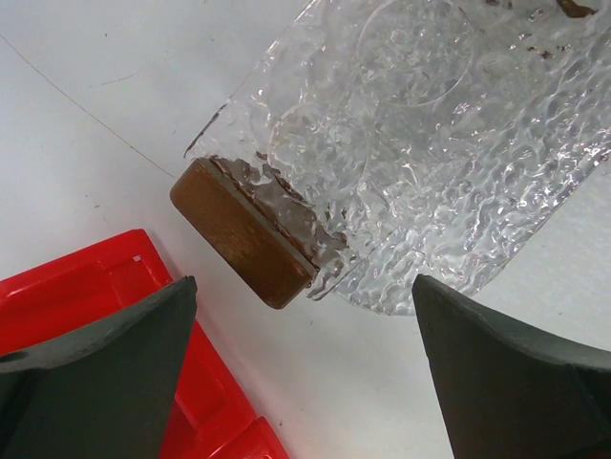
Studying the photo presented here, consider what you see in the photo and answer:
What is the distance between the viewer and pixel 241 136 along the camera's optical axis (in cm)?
20.7

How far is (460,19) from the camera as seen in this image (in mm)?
173

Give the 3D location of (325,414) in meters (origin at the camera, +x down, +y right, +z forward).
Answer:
(0.103, 0.009, 0.211)

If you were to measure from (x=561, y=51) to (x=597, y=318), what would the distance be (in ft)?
0.403

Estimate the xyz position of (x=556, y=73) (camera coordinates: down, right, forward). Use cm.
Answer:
(-7.1, 11.1, 16.5)

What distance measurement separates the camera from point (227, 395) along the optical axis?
0.187 m

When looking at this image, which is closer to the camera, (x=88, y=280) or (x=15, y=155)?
(x=88, y=280)

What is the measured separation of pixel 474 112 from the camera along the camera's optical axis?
17.5 centimetres

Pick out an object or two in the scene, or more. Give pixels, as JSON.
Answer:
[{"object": "brown block", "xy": [244, 234]}]

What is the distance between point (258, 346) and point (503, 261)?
0.458 feet

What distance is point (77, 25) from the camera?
228mm

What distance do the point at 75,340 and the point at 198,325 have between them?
115 mm

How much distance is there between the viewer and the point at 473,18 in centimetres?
17.2

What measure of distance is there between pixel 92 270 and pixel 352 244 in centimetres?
13.1

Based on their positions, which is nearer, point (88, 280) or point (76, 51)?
point (88, 280)

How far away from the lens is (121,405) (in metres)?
0.090

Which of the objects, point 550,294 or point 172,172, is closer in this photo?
point 550,294

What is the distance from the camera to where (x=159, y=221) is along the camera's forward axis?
22.6cm
